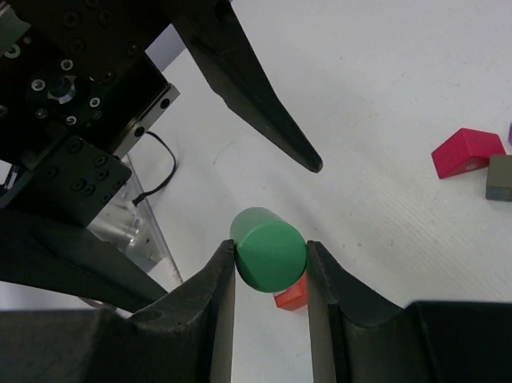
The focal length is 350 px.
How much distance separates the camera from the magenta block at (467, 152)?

It's roughly 294 mm from the lens.

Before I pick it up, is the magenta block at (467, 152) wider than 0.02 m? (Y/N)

Y

